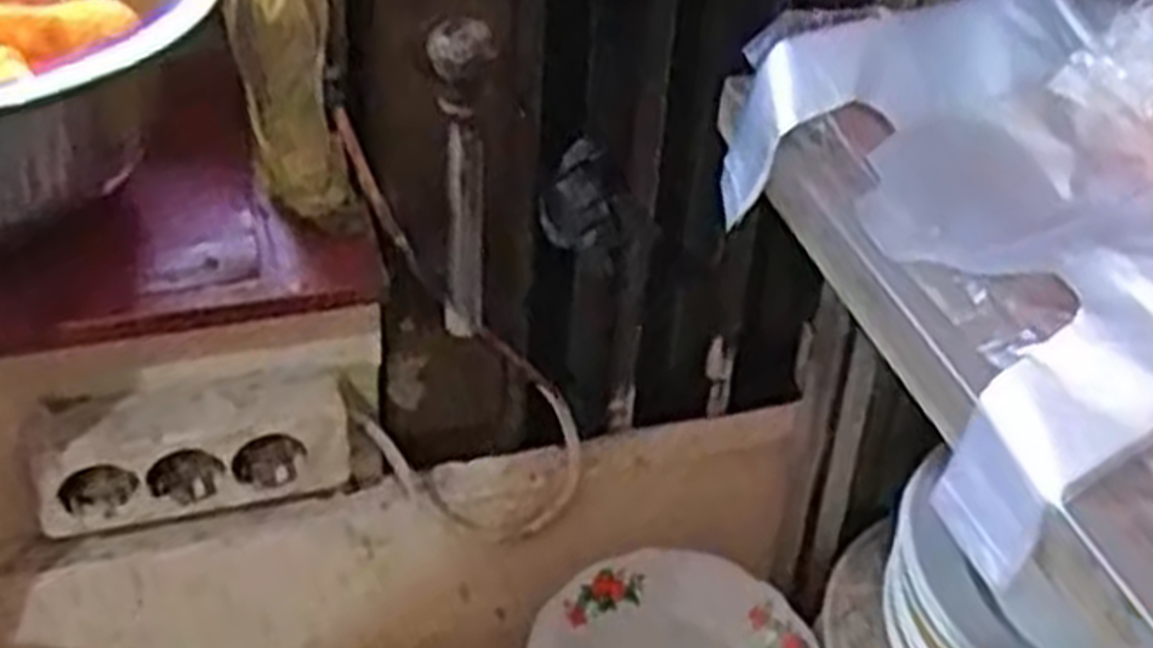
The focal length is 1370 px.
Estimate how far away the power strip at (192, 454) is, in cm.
70.5
